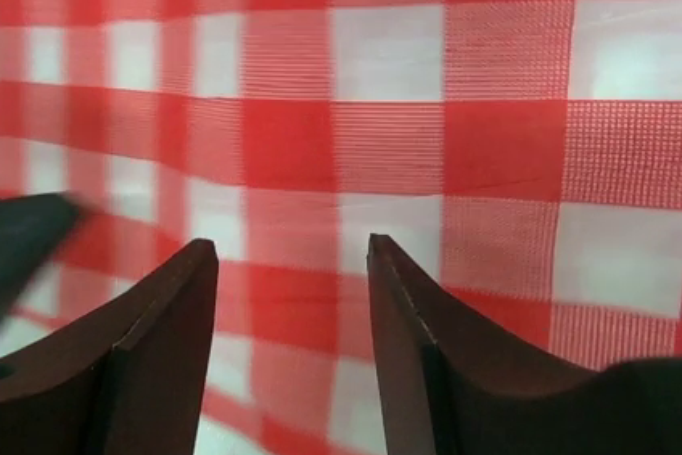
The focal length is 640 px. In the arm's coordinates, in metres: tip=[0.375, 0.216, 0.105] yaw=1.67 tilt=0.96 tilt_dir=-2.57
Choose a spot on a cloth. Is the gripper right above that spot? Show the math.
Cloth: pixel (497, 23)
Going straight down, the gripper lands at: (401, 220)
Error right in the image: about 0.029 m
Error up in the image: about 0.058 m
Image right, in the arm's axes = (cos(yaw), sin(yaw)) = (cos(1.67), sin(1.67)) = (-0.099, 0.995)
Image up, in the arm's axes = (-sin(yaw), cos(yaw)) = (-0.995, -0.099)
Move = error right * image right + error up * image up = 0.029 * (-0.099, 0.995) + 0.058 * (-0.995, -0.099) = (-0.061, 0.023) m
Target = tip + move = (0.375, 0.216) + (-0.061, 0.023) = (0.314, 0.239) m
Distance to move = sqrt((-0.061)^2 + 0.023^2) = 0.065 m
Lined up (within 0.02 m)? 0.065 >= 0.02, so no
